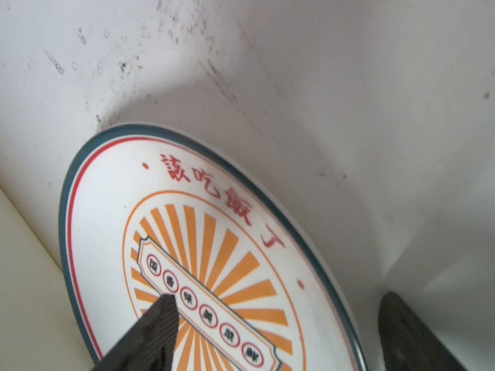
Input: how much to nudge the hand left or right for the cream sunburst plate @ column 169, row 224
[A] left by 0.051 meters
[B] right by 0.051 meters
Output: A
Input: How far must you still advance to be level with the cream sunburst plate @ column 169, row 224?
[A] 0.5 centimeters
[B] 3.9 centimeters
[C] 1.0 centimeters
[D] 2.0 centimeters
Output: B
